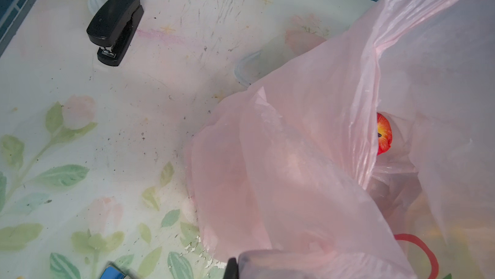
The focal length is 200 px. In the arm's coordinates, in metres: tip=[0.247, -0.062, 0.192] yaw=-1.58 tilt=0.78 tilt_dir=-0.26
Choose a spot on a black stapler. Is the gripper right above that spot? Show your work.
Black stapler: pixel (111, 29)
Going straight down, the gripper lands at: (235, 266)
Offset right in the image: about -0.127 m
Offset up in the image: about 0.236 m
Image right, in the arm's axes = (cos(yaw), sin(yaw)) = (cos(-1.58), sin(-1.58)) = (-0.009, -1.000)
Image up, in the arm's axes = (-sin(yaw), cos(yaw)) = (1.000, -0.009)
Move = offset right * image right + offset up * image up = -0.127 * (-0.009, -1.000) + 0.236 * (1.000, -0.009) = (0.237, 0.125) m
Goal = tip + move = (0.247, -0.062) + (0.237, 0.125) = (0.484, 0.063) m
Distance to move = sqrt(0.237^2 + 0.125^2) = 0.268 m
Lined up (within 0.02 m)? 0.268 >= 0.02, so no
